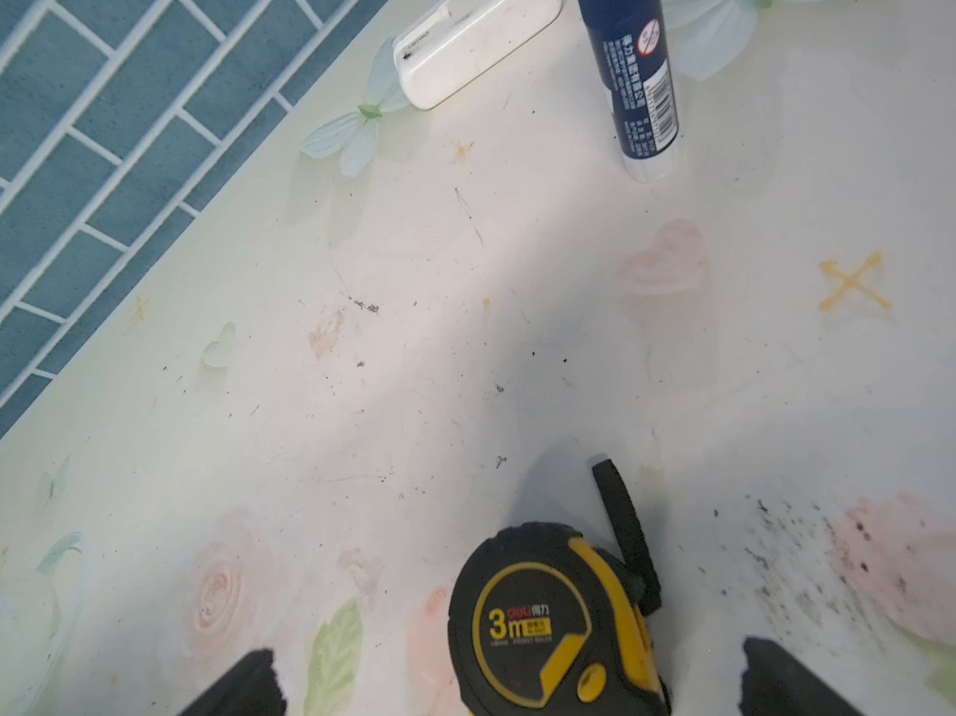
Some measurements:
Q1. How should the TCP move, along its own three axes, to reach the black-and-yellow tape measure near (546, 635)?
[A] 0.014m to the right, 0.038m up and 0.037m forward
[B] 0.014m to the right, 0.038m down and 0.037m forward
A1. B

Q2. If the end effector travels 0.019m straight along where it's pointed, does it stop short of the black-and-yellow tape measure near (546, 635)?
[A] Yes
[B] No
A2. A

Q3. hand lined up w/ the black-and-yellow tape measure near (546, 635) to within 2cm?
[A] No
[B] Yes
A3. A

